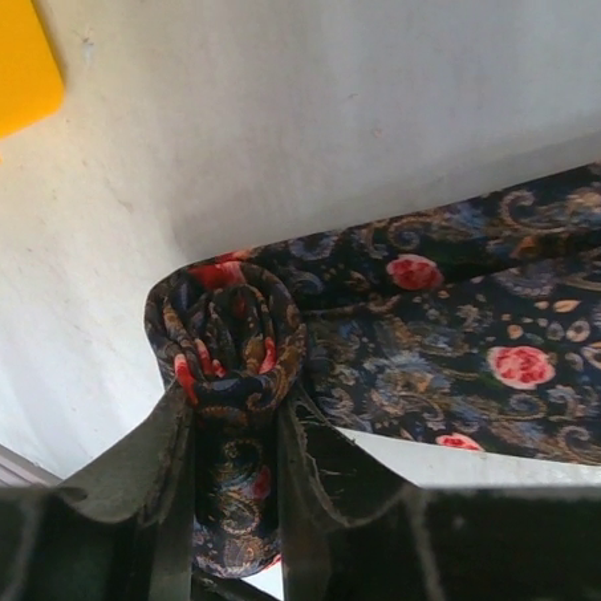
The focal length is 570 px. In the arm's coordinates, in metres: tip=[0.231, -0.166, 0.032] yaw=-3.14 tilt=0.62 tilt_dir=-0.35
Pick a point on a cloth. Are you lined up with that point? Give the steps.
Cloth: at (557, 319)
Where the gripper would land, going straight down: (288, 337)
Error right in the image: about 0.062 m
Error up in the image: about 0.043 m
Image right, in the arm's axes = (cos(yaw), sin(yaw)) = (cos(-3.14), sin(-3.14)) = (-1.000, -0.002)
Image up, in the arm's axes = (-sin(yaw), cos(yaw)) = (0.002, -1.000)
Move = error right * image right + error up * image up = 0.062 * (-1.000, -0.002) + 0.043 * (0.002, -1.000) = (-0.062, -0.043) m
New position = tip + move = (0.231, -0.166) + (-0.062, -0.043) = (0.169, -0.209) m
Distance to move = sqrt((-0.062)^2 + (-0.043)^2) = 0.075 m
Lined up (within 0.02 m)? 0.075 >= 0.02, so no
